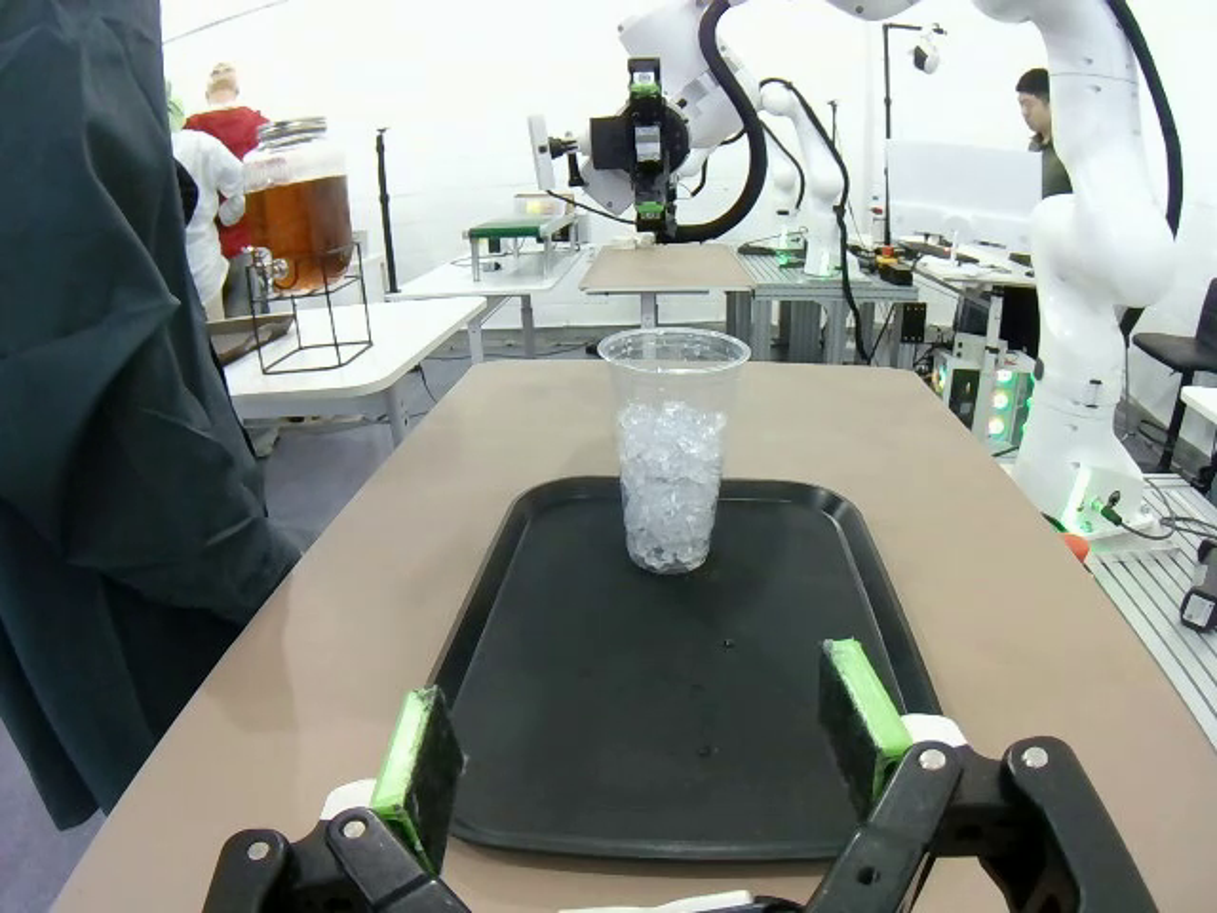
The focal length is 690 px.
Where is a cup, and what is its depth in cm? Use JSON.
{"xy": [670, 451], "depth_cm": 40.5}
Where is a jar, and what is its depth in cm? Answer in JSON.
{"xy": [303, 202], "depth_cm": 85.1}
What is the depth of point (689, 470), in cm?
41.2
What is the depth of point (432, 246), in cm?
340.7
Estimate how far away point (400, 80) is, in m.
3.03
